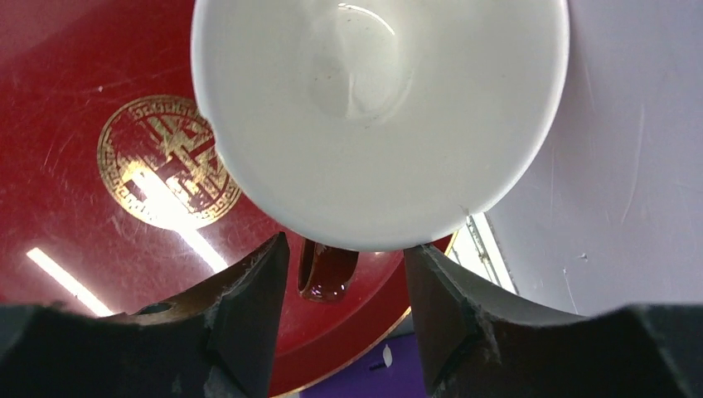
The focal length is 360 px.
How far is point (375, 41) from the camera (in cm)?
12.6
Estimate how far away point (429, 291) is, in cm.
10.1
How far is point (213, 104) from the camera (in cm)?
10.1
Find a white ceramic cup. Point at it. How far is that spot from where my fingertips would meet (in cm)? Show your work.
Where the fingertips would meet: pixel (345, 240), depth ≈ 15.0 cm
White ceramic cup: pixel (379, 101), depth ≈ 12.7 cm
Forward = object depth − fingertip depth = 12.7 − 15.0 = -2.3 cm
Right of the fingertips ≈ 1.2 cm
Down from the fingertips ≈ -5.2 cm
Distance = √(forward² + right² + down²) = √((-2.3)² + 1.2² + (-5.2)²) = 5.8 cm
